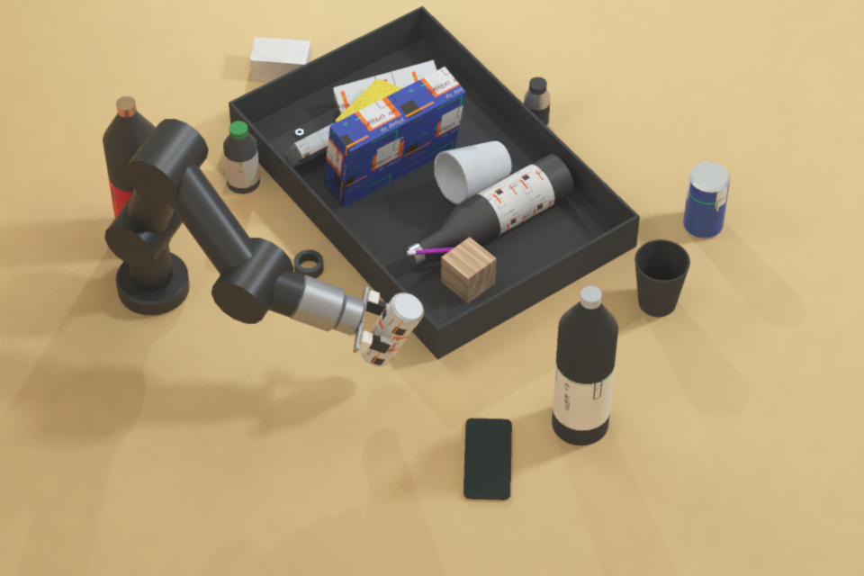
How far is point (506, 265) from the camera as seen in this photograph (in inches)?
146.61

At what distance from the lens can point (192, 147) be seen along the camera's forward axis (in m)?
3.408

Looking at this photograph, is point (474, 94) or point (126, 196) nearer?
point (126, 196)

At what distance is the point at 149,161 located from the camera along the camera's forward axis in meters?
3.368

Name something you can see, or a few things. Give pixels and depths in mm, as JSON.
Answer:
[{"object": "can", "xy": [394, 327], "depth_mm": 3433}, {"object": "box", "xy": [393, 136], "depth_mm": 3718}]

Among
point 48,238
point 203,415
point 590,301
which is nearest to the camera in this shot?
point 590,301

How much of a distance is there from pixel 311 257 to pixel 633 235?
0.521 meters

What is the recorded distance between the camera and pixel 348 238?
3.683m

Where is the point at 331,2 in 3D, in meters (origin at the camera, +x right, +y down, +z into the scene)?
(-0.180, -0.511, 4.119)

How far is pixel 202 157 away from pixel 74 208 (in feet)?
1.493

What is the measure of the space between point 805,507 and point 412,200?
0.846 m

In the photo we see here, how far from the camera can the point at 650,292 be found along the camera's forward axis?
3.606 meters

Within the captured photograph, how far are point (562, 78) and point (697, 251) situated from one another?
0.444 m

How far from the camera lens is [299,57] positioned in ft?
12.992

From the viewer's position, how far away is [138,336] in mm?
3635

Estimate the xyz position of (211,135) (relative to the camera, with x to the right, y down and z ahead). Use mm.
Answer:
(-374, -259, 3911)

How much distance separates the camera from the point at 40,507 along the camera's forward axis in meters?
3.429

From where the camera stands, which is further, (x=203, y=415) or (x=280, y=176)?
(x=280, y=176)
